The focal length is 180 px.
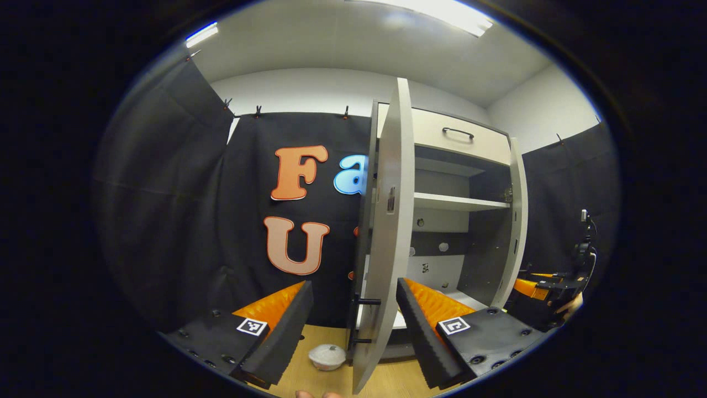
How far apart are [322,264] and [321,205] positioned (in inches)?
12.84

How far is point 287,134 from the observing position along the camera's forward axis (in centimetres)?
86.6

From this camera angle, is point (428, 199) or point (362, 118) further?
point (362, 118)

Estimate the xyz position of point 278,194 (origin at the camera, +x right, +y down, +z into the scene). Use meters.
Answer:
(-0.374, -0.040, 0.818)

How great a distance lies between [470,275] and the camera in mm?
609

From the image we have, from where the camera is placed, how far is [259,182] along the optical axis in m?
0.82

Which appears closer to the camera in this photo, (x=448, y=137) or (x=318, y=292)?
(x=448, y=137)

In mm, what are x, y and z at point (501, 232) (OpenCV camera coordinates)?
(547, 130, 474)

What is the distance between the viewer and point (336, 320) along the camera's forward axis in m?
0.80

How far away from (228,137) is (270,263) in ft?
2.71

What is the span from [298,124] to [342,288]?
40.97 inches

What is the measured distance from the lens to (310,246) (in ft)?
2.64

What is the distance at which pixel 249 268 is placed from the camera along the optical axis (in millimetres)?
782

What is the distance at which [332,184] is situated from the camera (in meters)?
0.84

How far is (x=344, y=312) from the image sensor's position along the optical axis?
2.638 feet

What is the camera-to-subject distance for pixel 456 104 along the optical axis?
55.93 inches

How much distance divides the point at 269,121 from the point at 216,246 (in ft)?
2.78

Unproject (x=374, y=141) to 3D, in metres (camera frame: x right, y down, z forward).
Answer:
(0.057, -0.185, 0.454)

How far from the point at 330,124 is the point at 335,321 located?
127.3cm

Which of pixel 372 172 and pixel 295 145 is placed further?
pixel 295 145

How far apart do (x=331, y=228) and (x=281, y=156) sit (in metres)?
0.49
